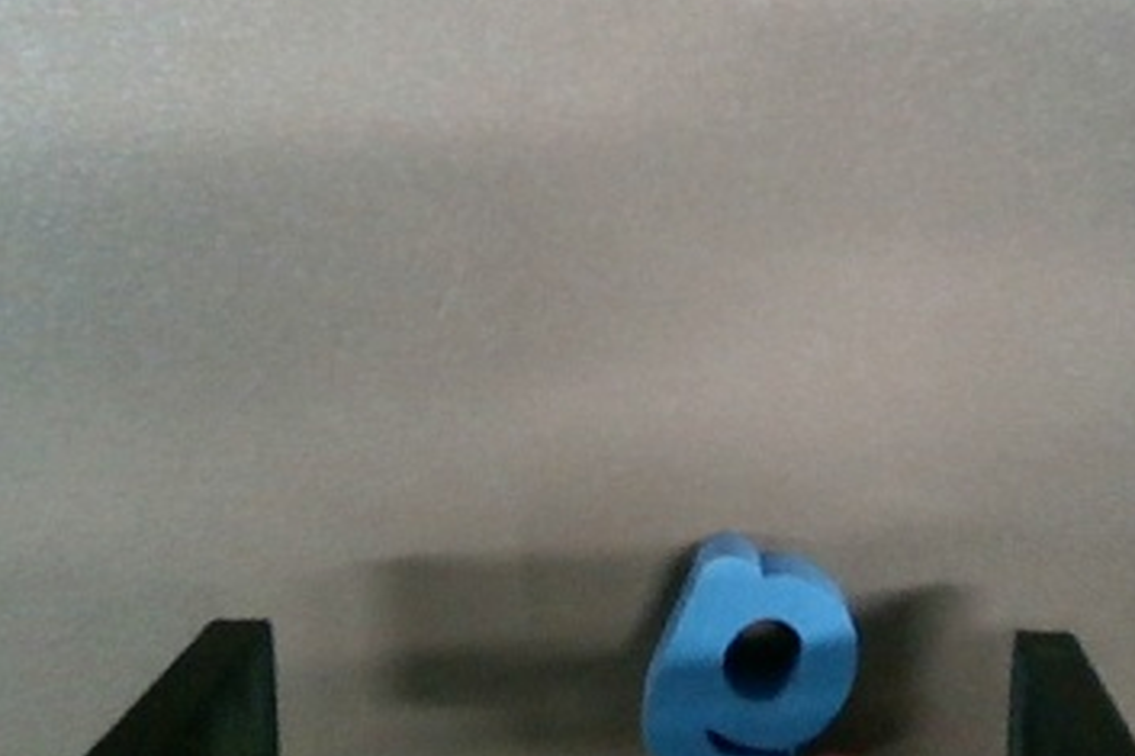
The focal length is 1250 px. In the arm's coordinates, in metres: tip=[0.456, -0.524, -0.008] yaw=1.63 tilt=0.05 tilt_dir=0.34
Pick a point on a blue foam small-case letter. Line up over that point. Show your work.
Blue foam small-case letter: pixel (753, 664)
Spot straight below the gripper: (645, 691)
Error right in the image ~ 0.014 m
Error up in the image ~ 0.004 m
Image right, in the arm's axes = (cos(yaw), sin(yaw)) = (cos(1.63), sin(1.63)) = (-0.059, 0.998)
Image up, in the arm's axes = (-sin(yaw), cos(yaw)) = (-0.998, -0.059)
Move = error right * image right + error up * image up = 0.014 * (-0.059, 0.998) + 0.004 * (-0.998, -0.059) = (-0.005, 0.014) m
New position = tip + move = (0.456, -0.524) + (-0.005, 0.014) = (0.451, -0.510) m
Length of the move = sqrt((-0.005)**2 + 0.014**2) = 0.015 m
Lined up before the move (within 0.02 m)? 0.015 < 0.02, so yes
